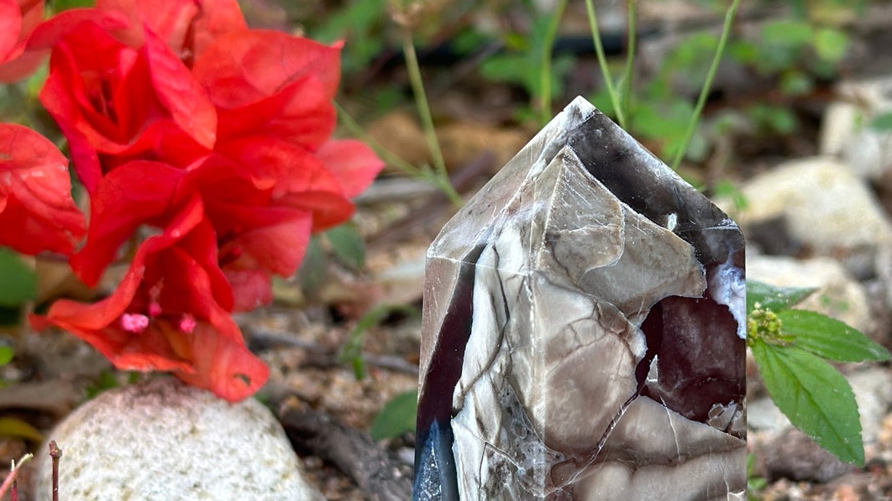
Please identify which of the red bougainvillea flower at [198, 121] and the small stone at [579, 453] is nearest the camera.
The small stone is the nearer one.

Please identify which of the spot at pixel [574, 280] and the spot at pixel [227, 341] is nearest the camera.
The spot at pixel [574, 280] is the nearer one.

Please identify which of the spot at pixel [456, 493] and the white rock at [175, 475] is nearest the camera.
The spot at pixel [456, 493] is the nearer one.

